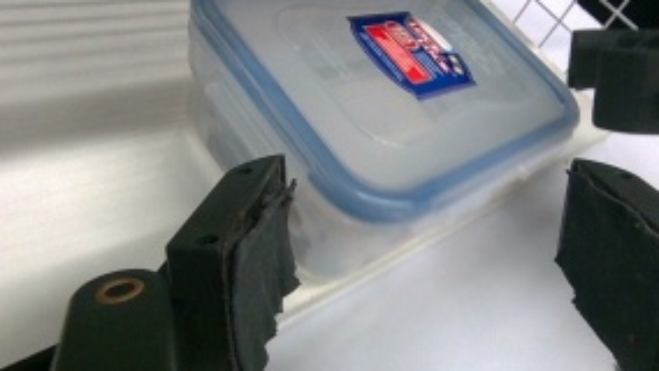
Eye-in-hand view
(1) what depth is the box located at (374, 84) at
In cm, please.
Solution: Roughly 14.7 centimeters.
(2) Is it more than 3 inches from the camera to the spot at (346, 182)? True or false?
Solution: True.
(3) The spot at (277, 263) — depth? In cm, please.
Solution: Roughly 9.3 centimeters.
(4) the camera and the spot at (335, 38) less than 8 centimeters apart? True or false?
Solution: False.
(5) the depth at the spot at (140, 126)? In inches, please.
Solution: Roughly 6.8 inches.
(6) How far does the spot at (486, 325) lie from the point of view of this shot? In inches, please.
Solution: Roughly 7.4 inches.
